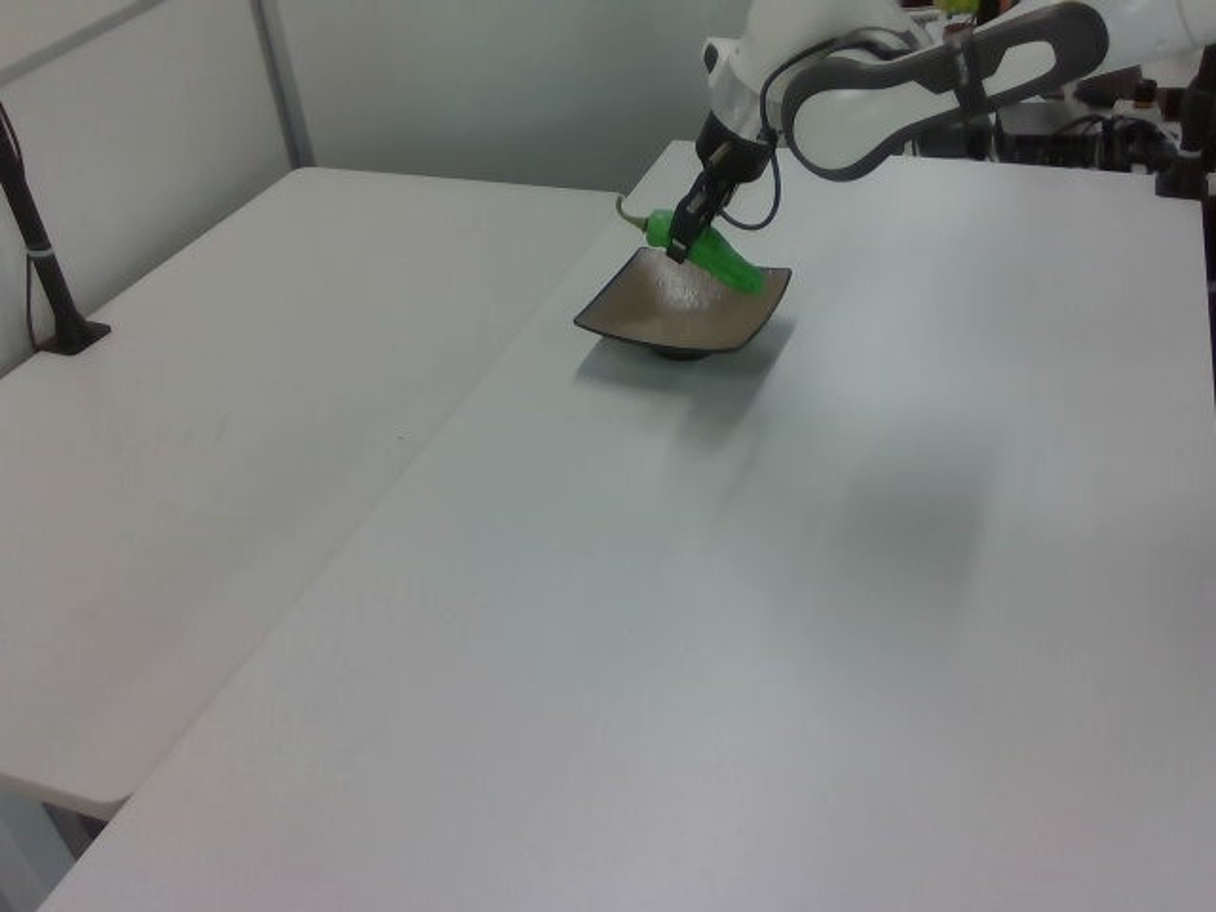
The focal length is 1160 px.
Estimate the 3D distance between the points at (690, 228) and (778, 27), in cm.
22.3
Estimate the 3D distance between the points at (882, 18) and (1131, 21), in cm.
21.2
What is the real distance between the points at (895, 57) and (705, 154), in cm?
22.2
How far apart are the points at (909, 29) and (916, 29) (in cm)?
1.1
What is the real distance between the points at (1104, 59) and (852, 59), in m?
0.194
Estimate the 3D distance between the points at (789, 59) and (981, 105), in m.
0.194
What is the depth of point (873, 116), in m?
0.935
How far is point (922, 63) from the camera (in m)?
0.905
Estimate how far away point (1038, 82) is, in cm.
88.2
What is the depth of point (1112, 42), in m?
0.862
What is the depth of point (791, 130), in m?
0.977
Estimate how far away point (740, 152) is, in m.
1.114
